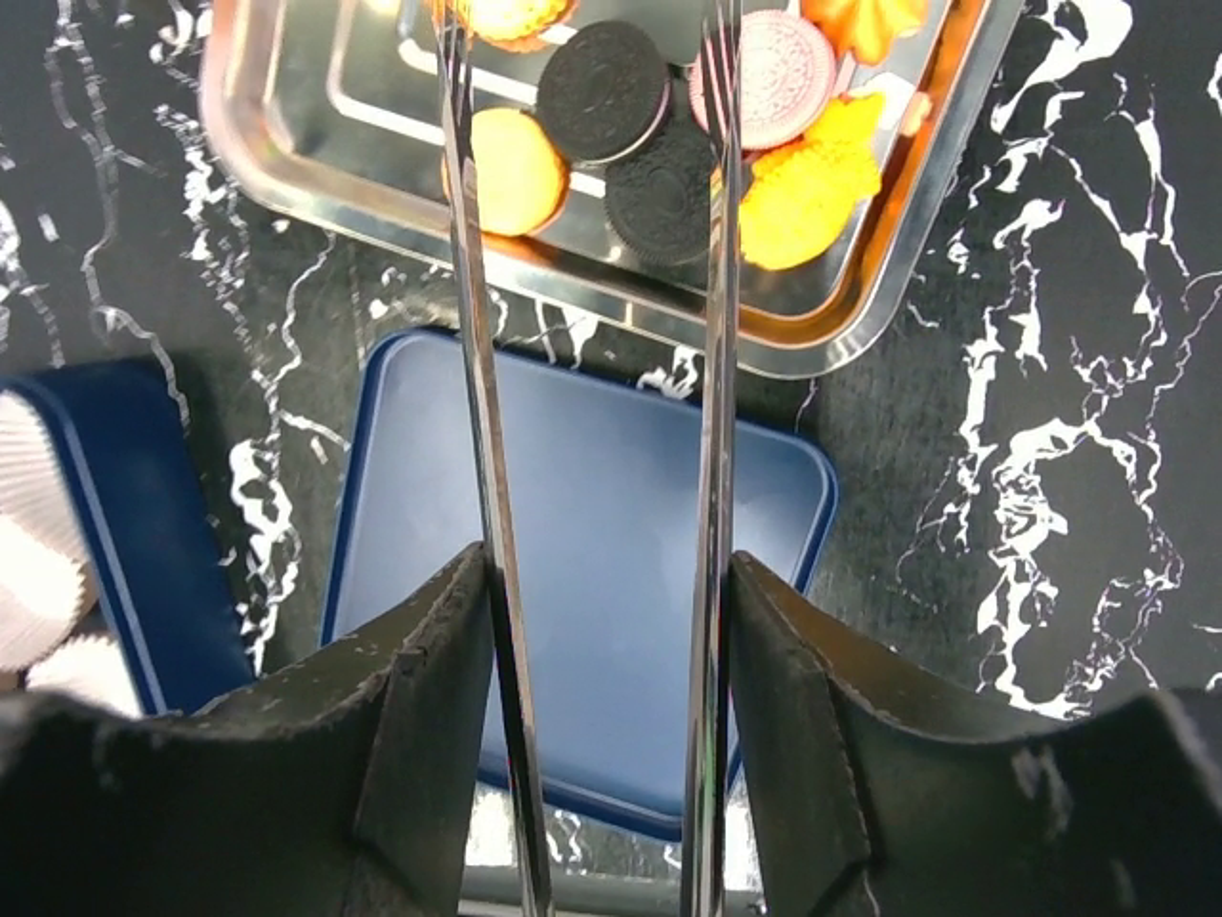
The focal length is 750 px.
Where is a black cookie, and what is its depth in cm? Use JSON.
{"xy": [604, 85], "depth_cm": 24.0}
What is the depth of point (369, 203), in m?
0.271
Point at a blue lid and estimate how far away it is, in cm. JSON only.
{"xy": [600, 453], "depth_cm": 29.1}
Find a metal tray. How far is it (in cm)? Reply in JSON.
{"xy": [319, 86], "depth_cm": 27.1}
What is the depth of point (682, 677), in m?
0.311
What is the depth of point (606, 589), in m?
0.306
